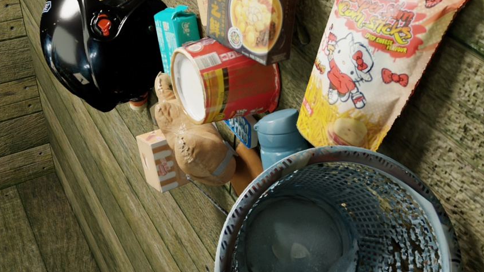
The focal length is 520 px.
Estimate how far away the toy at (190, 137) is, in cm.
84.3
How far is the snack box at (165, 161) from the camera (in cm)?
94.5
